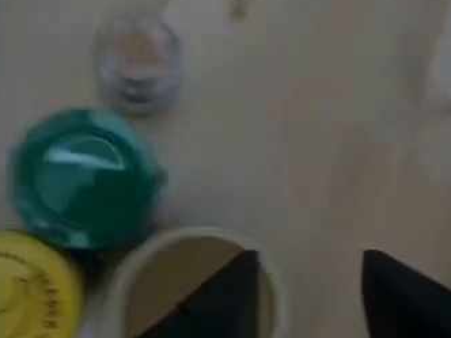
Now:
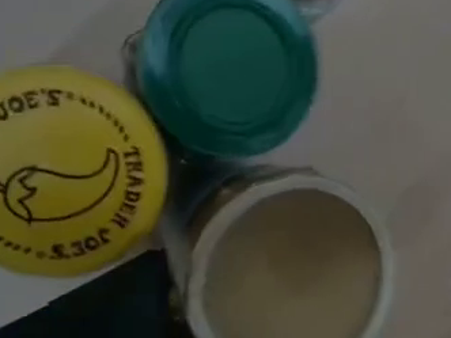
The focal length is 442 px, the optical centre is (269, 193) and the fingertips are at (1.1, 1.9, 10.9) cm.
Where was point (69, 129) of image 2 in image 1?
out of view
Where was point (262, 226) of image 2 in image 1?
[157, 281]
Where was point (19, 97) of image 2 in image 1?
out of view
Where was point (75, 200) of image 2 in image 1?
[10, 325]
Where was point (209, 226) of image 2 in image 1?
[111, 300]
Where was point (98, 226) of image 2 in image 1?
[34, 335]
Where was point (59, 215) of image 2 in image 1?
out of view
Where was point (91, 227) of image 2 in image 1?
out of view
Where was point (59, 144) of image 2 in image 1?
out of view
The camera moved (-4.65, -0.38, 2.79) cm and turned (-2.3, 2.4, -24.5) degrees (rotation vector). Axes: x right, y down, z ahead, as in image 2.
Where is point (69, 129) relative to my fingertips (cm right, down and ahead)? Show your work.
Same point in image 1: out of view, so can't triangulate
Estimated depth ≈ 9.6 cm
Right of the camera = (x − centre x) × depth / focal length = (69 − 269) × 9.6 / 442 = -4.3 cm
Down from the camera = (y − centre y) × depth / focal length = (129 − 193) × 9.6 / 442 = -1.4 cm
From the fingertips = (right, down, depth) − fingertips = (-4.3, -1.4, 9.6) − (1.1, 1.9, 10.9) = (-5.4, -3.3, -1.3) cm
Between the fingers? no
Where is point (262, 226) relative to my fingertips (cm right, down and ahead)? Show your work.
Same point in image 1: (157, 281)
Lens distortion: small
Without the rotation = (157, 281) rotated by (2.3, -2.4, 24.5) degrees = (115, 206)
Disparity in x = 115 − 262 = -147 px
Pixels from centre = 115 − 269 = -154 px
Depth = (focal length × move right − pixels from centre × move ahead) / disparity = (442 × (-4.65) − (-154) × 2.79) / (-147) = (-2055.3 − (-429.66)) / (-147) = -1625.64 / (-147) = 11.1 cm
Right of the camera = (x − centre x) × depth / focal length = (262 − 269) × 11.1 / 442 = -0.2 cm
Down from the camera = (y − centre y) × depth / focal length = (226 − 193) × 11.1 / 442 = 0.8 cm
From the fingertips = (right, down, depth) − fingertips = (-0.2, 0.8, 11.1) − (1.1, 1.9, 10.9) = (-1.3, -1.1, 0.2) cm
Between the fingers? maybe
